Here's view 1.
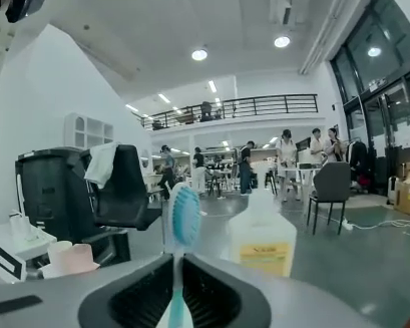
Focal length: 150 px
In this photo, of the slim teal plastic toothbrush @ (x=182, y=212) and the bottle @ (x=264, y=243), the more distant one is the bottle.
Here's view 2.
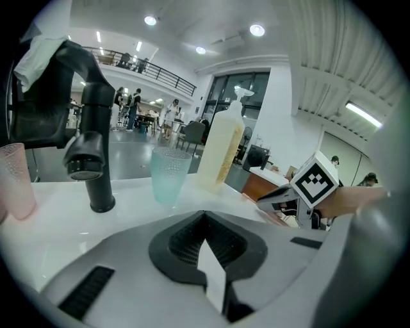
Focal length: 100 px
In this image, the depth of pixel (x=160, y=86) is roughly 13.6 ft.
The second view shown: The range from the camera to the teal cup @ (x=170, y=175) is 0.5 ft.
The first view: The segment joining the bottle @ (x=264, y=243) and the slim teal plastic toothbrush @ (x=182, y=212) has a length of 0.5 ft.
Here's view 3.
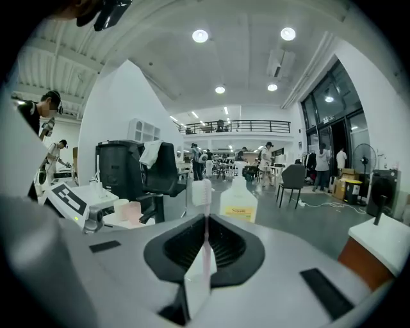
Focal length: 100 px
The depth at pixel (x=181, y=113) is 20.3 ft.
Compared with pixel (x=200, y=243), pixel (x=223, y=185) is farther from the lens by 11.0 ft.
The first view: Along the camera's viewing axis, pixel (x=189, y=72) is 18.6 ft out.
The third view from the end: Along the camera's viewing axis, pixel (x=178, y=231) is 0.3 ft out.
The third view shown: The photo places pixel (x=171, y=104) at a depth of 18.7 ft.
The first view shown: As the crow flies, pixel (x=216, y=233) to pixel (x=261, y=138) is 15.9 ft.
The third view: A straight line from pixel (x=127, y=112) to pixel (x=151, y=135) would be 3.1 ft long.
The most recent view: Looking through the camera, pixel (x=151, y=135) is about 8.6 ft away.
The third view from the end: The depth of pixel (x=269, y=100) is 18.6 ft.
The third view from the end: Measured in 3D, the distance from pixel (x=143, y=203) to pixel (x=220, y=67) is 20.4 ft.
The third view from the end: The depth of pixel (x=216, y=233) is 6.2 ft.
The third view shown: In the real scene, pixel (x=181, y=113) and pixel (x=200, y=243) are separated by 24.4 ft, point to point.
